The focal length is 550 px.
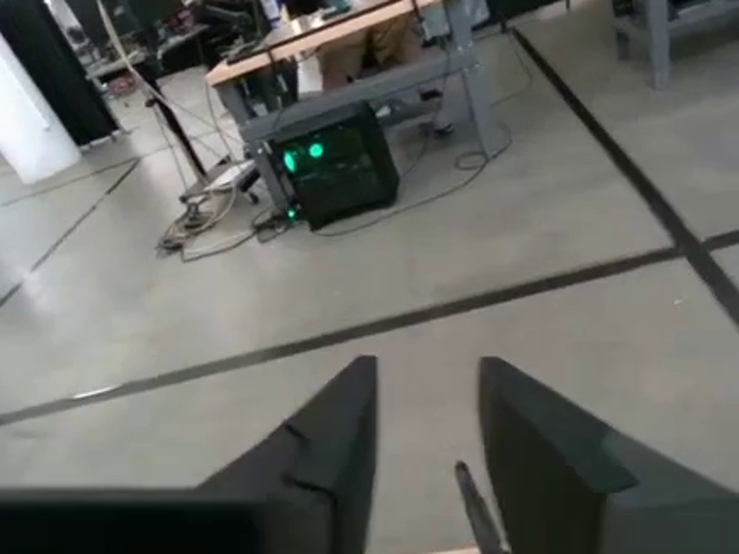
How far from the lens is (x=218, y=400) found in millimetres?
1992

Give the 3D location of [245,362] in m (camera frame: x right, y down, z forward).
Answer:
(-0.474, 0.329, 2.116)

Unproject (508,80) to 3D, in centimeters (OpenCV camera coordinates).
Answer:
(90.3, -127.1, 358.2)

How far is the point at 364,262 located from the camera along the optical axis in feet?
7.890

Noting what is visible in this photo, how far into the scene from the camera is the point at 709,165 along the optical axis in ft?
6.902

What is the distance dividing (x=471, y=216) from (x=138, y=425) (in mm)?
1569

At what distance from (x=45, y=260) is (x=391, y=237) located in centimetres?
268.4

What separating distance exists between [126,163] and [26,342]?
2694mm

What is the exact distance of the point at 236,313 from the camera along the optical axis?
95.51 inches

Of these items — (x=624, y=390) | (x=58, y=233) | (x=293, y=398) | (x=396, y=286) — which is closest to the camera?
(x=624, y=390)

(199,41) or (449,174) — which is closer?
(449,174)

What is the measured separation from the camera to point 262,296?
96.86 inches

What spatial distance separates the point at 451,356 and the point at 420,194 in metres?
1.172

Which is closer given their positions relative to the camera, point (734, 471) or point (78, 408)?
point (734, 471)

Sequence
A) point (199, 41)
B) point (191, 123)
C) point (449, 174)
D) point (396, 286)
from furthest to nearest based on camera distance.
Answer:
point (191, 123)
point (199, 41)
point (449, 174)
point (396, 286)

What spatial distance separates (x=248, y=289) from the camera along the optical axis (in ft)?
8.391

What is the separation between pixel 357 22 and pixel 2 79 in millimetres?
4169

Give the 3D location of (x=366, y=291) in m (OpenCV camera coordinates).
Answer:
(-0.014, 0.058, 2.219)

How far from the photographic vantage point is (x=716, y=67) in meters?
2.746

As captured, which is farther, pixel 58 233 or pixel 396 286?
pixel 58 233

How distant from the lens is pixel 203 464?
1.756m

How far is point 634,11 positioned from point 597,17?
1202 millimetres

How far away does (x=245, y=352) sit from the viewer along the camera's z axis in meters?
2.167
